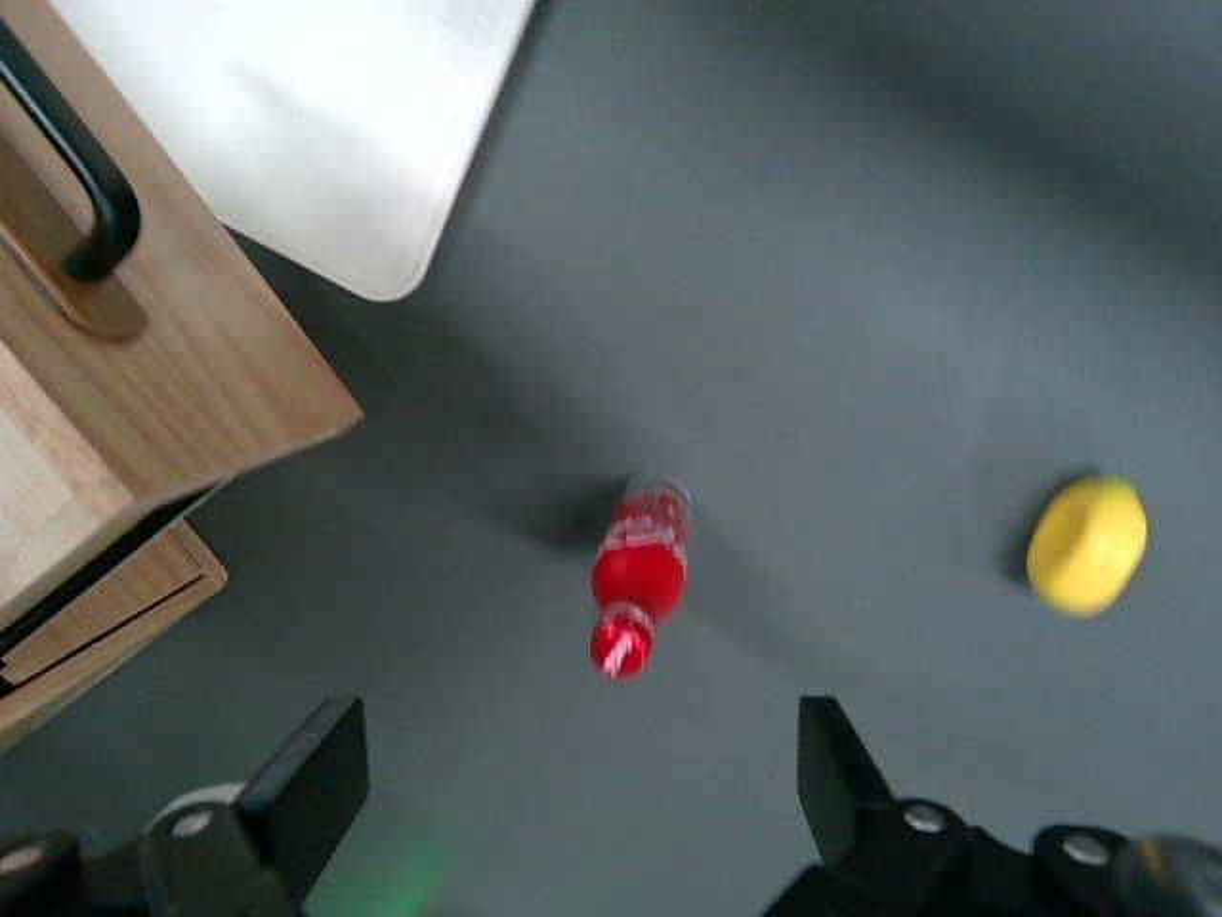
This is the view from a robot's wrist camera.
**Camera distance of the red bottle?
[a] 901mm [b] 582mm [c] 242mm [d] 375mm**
[d]

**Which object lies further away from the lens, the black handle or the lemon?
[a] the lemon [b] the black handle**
[a]

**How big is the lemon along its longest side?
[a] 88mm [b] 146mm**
[a]

